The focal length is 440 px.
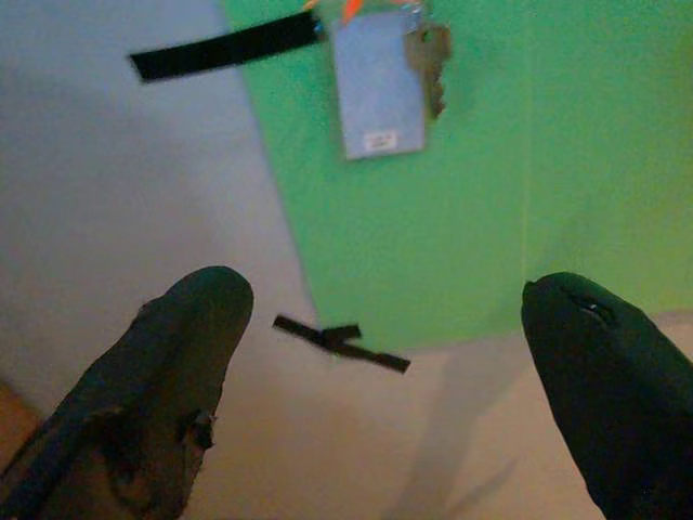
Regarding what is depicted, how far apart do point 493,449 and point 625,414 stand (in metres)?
0.480

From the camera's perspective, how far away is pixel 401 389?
0.426 m

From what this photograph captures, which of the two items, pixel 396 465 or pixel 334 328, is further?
pixel 396 465

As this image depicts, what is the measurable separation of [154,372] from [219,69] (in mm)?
231

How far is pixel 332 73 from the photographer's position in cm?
25.2

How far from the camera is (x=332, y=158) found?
284 millimetres

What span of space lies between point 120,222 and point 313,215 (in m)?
0.137

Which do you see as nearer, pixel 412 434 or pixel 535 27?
pixel 535 27

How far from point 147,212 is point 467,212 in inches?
8.81

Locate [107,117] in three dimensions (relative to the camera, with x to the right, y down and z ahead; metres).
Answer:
(-0.147, -0.086, 0.267)

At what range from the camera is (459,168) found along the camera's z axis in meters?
0.291

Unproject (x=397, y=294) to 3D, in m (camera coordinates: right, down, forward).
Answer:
(0.038, 0.028, 0.355)

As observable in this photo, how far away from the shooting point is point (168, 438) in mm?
65

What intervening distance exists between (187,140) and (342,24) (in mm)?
118

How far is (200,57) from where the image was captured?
0.248 meters

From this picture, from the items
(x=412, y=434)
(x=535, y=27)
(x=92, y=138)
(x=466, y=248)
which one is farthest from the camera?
(x=412, y=434)

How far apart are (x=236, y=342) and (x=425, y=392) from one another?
366mm

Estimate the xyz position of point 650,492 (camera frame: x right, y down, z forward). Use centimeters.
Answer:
(4.2, 3.2, 6.1)

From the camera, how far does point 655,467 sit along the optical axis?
0.060m

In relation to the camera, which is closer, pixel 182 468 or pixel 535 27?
pixel 182 468

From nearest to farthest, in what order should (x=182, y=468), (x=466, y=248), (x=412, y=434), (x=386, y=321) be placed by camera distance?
(x=182, y=468) < (x=466, y=248) < (x=386, y=321) < (x=412, y=434)

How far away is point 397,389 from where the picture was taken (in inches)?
16.77

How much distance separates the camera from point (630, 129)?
0.914 feet
